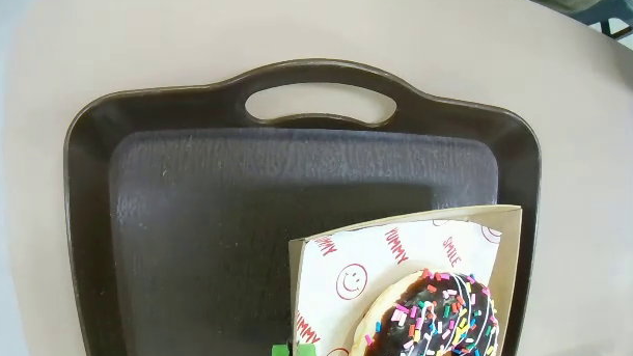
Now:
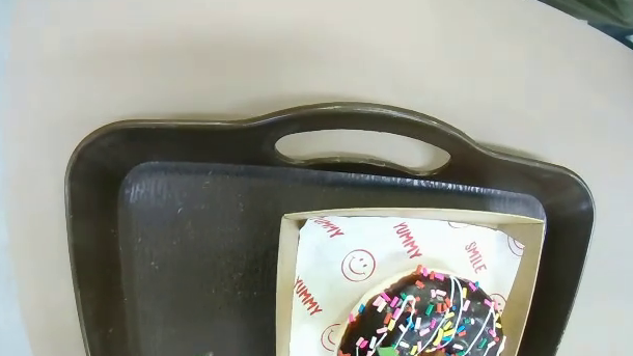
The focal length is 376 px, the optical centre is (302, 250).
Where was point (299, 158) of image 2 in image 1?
[266, 117]
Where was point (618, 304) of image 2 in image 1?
[587, 246]
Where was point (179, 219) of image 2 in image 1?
[162, 180]
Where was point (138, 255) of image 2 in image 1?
[125, 219]
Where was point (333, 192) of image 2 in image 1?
[298, 146]
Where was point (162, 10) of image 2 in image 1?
[144, 7]
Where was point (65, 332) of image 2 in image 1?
[55, 308]
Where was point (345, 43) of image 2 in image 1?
[298, 23]
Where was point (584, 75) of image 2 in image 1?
[514, 36]
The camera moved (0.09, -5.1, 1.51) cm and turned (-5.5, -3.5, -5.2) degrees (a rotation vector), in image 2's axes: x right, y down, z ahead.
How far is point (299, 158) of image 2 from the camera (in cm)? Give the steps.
Same point in image 1: (266, 117)
Lens distortion: small
With the camera's turn undone = (266, 117) rotated by (5.5, 3.5, 5.2) degrees = (302, 74)
Disparity in y = 74 - 158 = -84 px
Pixels from centre = 74 - 250 = -176 px
Depth = (focal length * move down - pixels from centre * move ahead) / disparity = (376 * (-5.1) - (-176) * 1.51) / (-84) = (-1917.6 - (-265.76)) / (-84) = -1651.84 / (-84) = 19.7 cm
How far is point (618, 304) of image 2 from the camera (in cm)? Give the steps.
Same point in image 1: (587, 246)
Lens distortion: too large to triangulate
Estimated depth: about 24.0 cm
